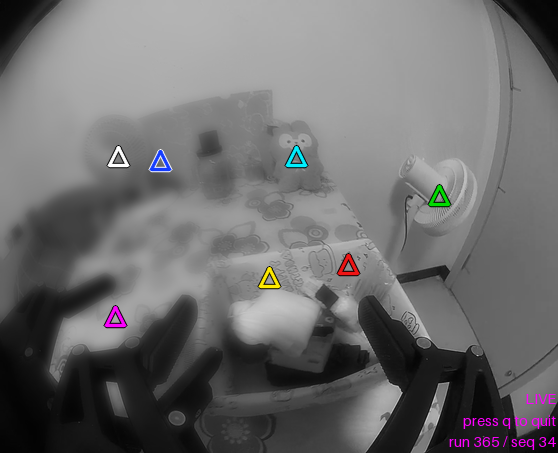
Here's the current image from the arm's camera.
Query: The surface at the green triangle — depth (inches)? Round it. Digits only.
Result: 21
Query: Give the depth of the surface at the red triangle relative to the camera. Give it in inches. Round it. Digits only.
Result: 10
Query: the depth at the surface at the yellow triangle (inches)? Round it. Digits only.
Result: 10
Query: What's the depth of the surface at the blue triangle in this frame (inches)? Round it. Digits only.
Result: 25
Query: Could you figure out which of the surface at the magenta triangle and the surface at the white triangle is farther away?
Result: surface at the white triangle
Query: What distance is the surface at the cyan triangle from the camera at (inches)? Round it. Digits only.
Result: 21
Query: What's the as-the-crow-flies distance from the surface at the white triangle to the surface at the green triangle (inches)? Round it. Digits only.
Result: 36
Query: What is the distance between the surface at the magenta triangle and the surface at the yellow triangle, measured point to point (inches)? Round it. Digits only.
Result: 11
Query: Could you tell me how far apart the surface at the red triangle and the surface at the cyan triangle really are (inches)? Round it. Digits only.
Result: 15
